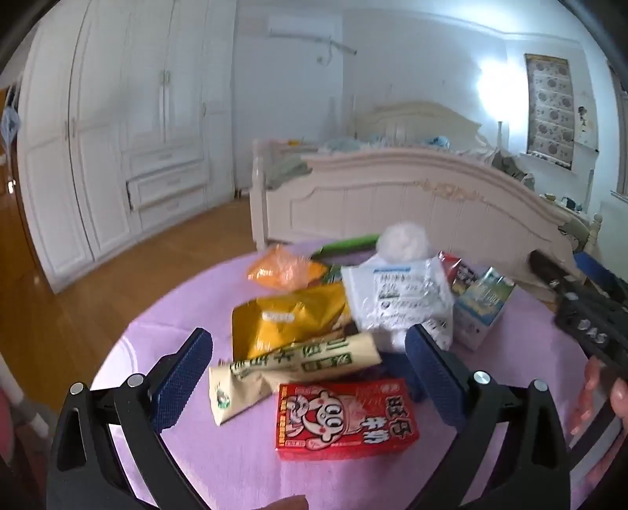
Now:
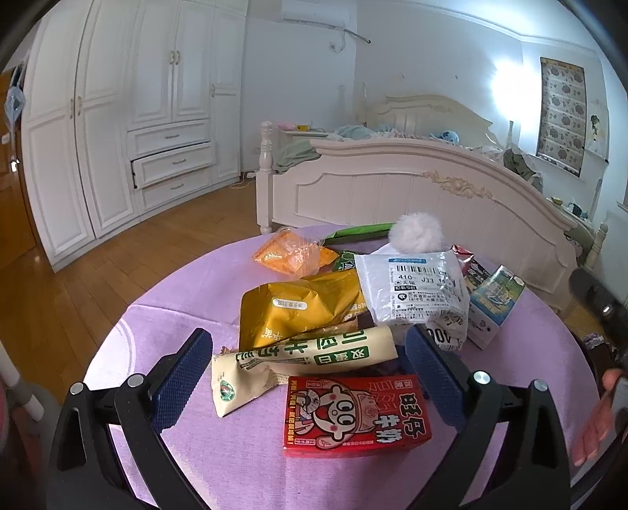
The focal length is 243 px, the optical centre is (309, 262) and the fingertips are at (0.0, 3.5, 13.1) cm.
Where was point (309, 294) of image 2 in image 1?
[296, 306]
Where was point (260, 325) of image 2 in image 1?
[252, 337]
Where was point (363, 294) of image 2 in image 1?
[348, 304]
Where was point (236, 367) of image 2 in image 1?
[230, 377]
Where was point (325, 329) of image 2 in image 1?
[314, 339]
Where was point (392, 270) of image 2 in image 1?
[376, 280]
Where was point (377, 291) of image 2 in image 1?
[362, 300]
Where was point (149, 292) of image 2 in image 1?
[148, 310]
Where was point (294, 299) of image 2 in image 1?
[282, 311]
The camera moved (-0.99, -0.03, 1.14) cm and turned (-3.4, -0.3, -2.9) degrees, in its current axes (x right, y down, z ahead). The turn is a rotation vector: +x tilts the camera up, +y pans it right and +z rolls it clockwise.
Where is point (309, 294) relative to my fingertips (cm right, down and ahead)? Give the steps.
Same point in image 1: (296, 306)
Lens distortion: small
With the camera's turn undone = (296, 306) rotated by (3.4, 0.3, 2.9) degrees = (296, 291)
Shift in x = 296 - 309 = -13 px
Pixels from centre = 296 - 309 = -13 px
Depth = (focal length · move right - pixels from centre · move ahead) / shift = (243 · (-0.99) - (-13) · 1.14) / (-13) = (-240.57 - (-14.82)) / (-13) = -225.75 / (-13) = 17.4 cm
Right of the camera = (x - centre x) · depth / focal length = (309 - 309) · 17.4 / 243 = 0.0 cm
Down from the camera = (y - centre y) · depth / focal length = (294 - 262) · 17.4 / 243 = 2.3 cm
Offset = (right, down, depth) - fingertips = (0.0, 2.3, 17.4) - (0.0, 3.5, 13.1) = (0.0, -1.2, 4.3) cm
Between the fingers? no
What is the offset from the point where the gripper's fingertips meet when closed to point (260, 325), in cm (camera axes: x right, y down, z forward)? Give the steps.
Same point in image 1: (252, 337)
Lens distortion: small
With the camera's turn undone = (252, 337) rotated by (3.4, 0.3, 2.9) degrees = (251, 319)
Shift in x = 251 - 260 = -9 px, too small to triangulate
Depth ≈ 15.0 cm
Right of the camera = (x - centre x) · depth / focal length = (260 - 309) · 15.0 / 243 = -3.0 cm
Down from the camera = (y - centre y) · depth / focal length = (325 - 262) · 15.0 / 243 = 3.9 cm
Offset = (right, down, depth) - fingertips = (-3.0, 3.9, 15.0) - (0.0, 3.5, 13.1) = (-3.0, 0.4, 1.9) cm
Between the fingers? no
